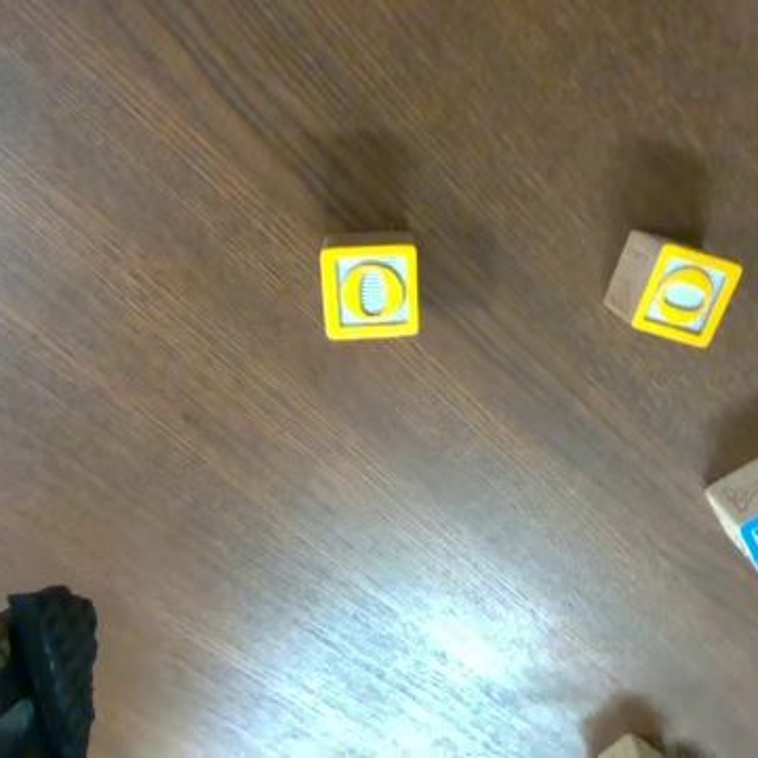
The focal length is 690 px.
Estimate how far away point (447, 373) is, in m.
0.265
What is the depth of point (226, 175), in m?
0.232
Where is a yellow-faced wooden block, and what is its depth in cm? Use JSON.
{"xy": [371, 283], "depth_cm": 21.9}
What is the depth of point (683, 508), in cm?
29.7
